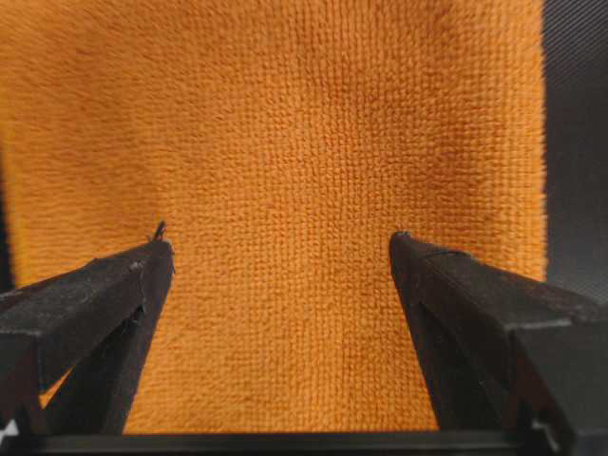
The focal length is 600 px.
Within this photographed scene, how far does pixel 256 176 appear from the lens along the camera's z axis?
17.1 centimetres

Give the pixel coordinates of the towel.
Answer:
(285, 123)
